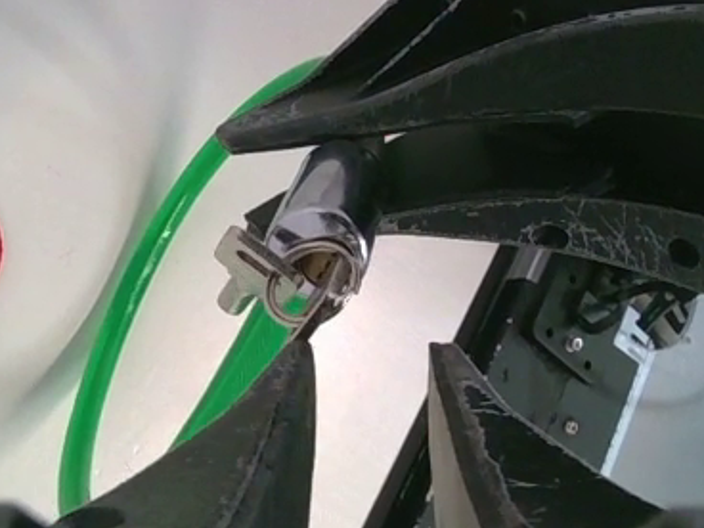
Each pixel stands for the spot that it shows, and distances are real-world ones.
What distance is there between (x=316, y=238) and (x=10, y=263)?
24.5cm

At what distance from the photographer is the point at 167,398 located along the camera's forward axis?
393 mm

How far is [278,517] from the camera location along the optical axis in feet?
0.32

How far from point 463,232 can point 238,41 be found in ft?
0.84

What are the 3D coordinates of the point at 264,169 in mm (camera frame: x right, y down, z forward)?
(-45, -49, 429)

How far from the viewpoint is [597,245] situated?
7.71 inches

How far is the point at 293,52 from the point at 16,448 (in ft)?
0.78

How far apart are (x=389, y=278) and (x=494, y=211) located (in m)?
0.27

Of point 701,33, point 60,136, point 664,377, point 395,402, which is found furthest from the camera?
point 664,377

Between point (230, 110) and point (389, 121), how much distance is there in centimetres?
24.3

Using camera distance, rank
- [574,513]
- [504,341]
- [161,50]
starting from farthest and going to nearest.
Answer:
[504,341]
[161,50]
[574,513]

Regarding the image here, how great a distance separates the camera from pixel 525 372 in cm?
50.6

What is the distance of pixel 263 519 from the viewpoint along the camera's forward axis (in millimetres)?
85

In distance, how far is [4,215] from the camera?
1.182 feet

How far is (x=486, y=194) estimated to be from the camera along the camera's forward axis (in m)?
0.20

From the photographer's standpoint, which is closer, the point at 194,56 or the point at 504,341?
the point at 194,56

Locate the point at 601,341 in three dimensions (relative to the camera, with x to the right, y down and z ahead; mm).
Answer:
(167, 52, 543)

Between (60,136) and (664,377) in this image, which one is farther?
(664,377)

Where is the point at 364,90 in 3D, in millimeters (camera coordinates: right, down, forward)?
(3, -43, 202)

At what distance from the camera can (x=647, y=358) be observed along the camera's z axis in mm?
569

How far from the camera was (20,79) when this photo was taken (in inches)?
14.48

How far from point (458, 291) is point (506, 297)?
0.04 metres
